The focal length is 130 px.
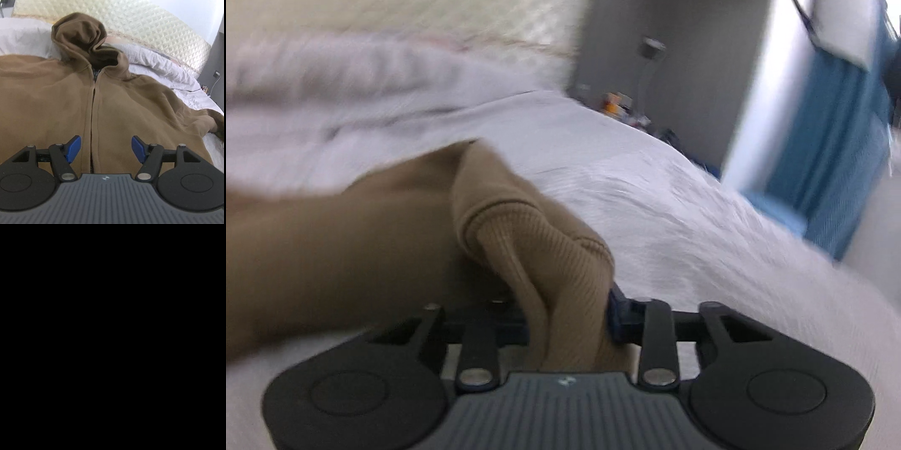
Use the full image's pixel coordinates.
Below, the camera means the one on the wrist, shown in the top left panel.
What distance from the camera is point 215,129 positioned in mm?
429

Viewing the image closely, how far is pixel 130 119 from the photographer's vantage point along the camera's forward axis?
10.27 inches

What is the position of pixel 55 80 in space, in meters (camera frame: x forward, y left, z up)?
(0.305, 0.147, 0.081)

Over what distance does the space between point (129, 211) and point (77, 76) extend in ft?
1.198

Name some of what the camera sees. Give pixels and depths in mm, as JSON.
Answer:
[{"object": "large brown zip hoodie", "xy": [37, 103], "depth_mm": 216}, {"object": "padded headboard", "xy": [150, 29], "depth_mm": 790}, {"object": "zipper", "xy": [93, 107], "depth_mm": 264}]

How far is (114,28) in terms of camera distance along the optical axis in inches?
29.60

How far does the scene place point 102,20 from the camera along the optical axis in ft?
2.310

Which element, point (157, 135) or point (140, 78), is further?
point (140, 78)

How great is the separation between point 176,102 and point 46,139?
1.265 ft

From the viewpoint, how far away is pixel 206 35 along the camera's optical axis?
3.050 ft

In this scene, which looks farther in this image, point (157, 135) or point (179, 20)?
point (179, 20)

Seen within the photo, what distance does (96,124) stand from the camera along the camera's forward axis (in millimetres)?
229

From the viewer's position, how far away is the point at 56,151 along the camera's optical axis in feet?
0.277

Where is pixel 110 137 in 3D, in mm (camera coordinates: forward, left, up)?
(215, 3, -43)

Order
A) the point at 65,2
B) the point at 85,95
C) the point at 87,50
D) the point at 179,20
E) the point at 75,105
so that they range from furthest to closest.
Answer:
the point at 179,20
the point at 65,2
the point at 87,50
the point at 85,95
the point at 75,105

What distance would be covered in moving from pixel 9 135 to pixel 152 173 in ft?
0.638

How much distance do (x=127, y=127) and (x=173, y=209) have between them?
20.3 cm

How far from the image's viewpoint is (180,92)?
2.305ft
